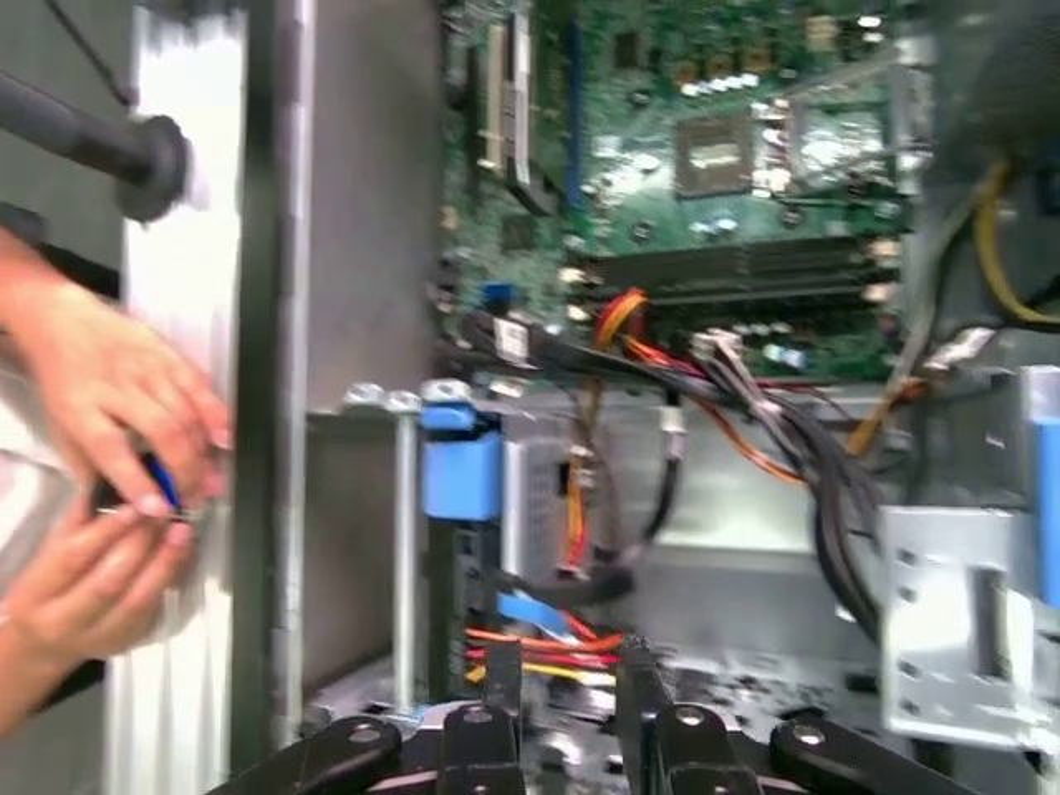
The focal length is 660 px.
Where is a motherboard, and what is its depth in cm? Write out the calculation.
Pixel: (698, 153)
Edges: (445, 183), (900, 191)
Span in the image = √((900 − 445)² + (191 − 183)²) = 455 px
Actual span ≈ 24.4 cm
Distance = focal length × actual span ÷ span in the image = 660 × 24.4 ÷ 455 = 35.4 cm
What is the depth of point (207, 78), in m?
0.494
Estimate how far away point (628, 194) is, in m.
0.357
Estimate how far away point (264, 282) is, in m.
0.243
